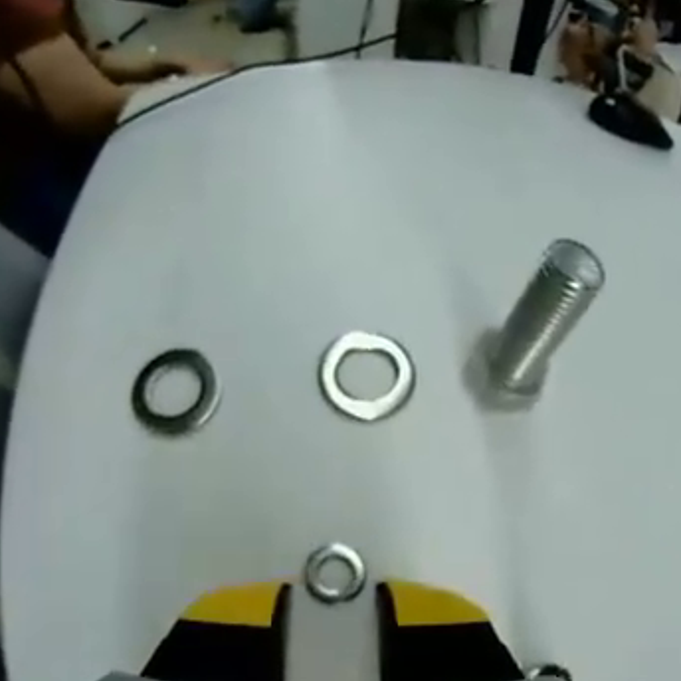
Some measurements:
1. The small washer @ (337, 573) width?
0.019 metres
